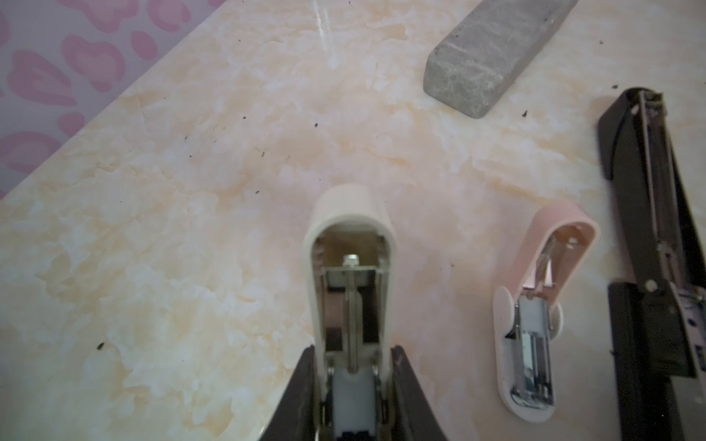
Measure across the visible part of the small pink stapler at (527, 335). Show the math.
True size ≈ 11.1 cm
Opposite edges: (509, 409), (562, 201)
Apparent size = sqrt((562 - 509)^2 + (409 - 201)^2) = 215 px
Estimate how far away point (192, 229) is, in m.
0.218
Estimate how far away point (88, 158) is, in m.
0.269
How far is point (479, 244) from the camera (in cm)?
18.1
